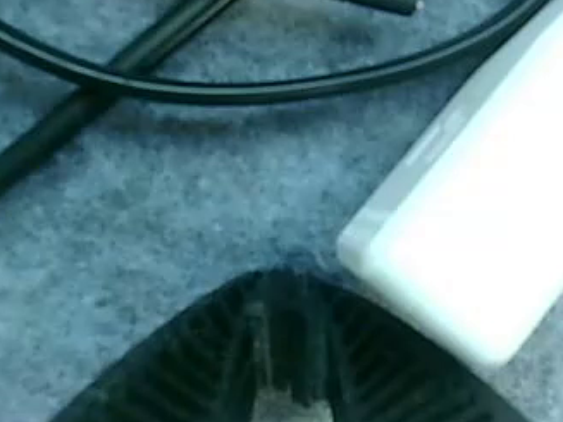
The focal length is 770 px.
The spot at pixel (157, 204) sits 0.115 m from the camera.
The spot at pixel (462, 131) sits 0.081 m from the camera.
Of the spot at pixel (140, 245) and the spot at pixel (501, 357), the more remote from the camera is the spot at pixel (140, 245).
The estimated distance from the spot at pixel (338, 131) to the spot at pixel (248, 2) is 0.022 m.
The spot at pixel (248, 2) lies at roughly 0.109 m from the camera.
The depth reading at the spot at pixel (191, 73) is 0.112 m.
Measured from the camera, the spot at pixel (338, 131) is 0.112 m away.
